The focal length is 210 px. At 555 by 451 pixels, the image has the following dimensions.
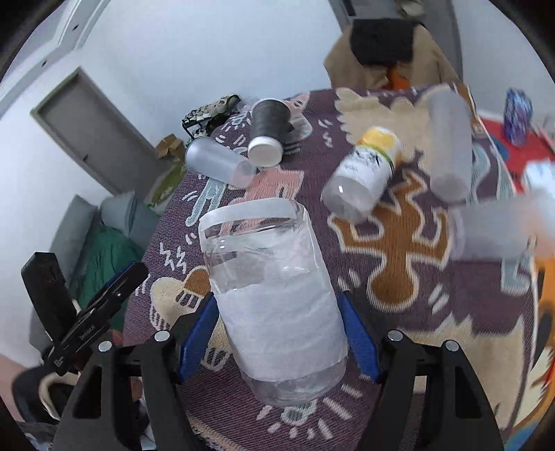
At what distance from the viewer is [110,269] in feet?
3.927

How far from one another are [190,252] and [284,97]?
5.659 feet

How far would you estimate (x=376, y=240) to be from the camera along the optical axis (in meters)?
0.232

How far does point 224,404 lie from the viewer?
0.199m

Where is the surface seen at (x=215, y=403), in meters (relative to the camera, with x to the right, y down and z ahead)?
(-0.080, 0.213, 0.203)

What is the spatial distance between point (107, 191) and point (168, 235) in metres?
2.380

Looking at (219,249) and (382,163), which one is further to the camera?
(382,163)

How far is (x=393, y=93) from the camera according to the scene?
311mm

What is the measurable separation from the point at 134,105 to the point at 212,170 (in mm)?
2580

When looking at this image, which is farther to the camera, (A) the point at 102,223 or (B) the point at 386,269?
(A) the point at 102,223

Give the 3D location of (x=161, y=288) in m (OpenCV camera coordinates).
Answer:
(-0.209, 0.091, 0.335)

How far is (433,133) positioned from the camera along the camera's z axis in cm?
21.8

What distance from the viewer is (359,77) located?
0.677 meters

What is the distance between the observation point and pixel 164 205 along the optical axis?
210.2 cm

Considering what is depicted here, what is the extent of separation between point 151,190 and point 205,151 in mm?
2616

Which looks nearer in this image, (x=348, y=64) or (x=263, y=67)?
(x=348, y=64)

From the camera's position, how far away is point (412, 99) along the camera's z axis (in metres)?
0.291

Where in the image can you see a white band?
[273,295]
